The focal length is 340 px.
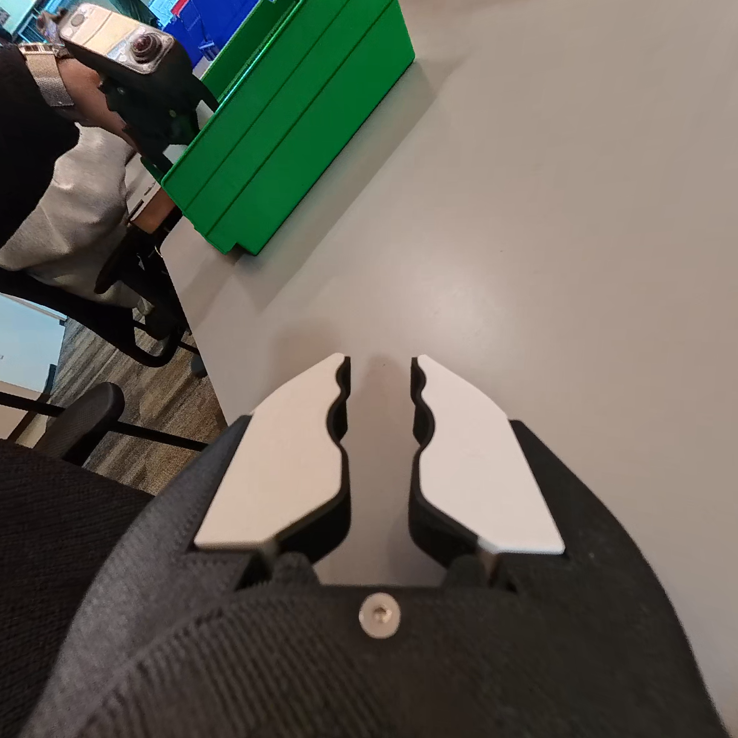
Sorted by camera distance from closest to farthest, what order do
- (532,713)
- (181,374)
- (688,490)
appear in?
(532,713) → (688,490) → (181,374)

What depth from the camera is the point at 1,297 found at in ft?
12.646

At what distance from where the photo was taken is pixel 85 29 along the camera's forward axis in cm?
29.3

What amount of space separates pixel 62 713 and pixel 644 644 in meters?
0.080

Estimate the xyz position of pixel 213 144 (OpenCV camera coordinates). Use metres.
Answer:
(-0.131, -0.191, 0.303)

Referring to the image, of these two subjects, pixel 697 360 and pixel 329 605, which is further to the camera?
pixel 697 360

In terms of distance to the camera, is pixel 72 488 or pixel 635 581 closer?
pixel 635 581

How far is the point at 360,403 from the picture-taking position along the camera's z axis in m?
0.209

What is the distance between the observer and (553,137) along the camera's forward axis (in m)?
0.211

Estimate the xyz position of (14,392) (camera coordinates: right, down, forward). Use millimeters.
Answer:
(-3108, 214, 3145)

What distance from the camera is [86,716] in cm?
4.2

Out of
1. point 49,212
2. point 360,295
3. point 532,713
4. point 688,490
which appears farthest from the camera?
point 49,212

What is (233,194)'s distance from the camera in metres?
0.333

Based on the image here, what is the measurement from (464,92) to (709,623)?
35.9 cm

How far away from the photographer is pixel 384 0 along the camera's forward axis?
31.9 centimetres

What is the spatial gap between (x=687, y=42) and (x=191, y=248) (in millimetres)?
545

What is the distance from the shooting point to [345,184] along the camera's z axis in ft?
1.106

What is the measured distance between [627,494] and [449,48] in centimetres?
41.2

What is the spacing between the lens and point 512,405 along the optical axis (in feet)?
0.510

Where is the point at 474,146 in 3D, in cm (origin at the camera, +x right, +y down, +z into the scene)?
(7.7, -16.0, 25.0)

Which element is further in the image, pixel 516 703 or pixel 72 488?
pixel 72 488

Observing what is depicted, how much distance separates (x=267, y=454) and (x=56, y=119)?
47.9 cm

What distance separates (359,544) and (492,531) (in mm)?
123
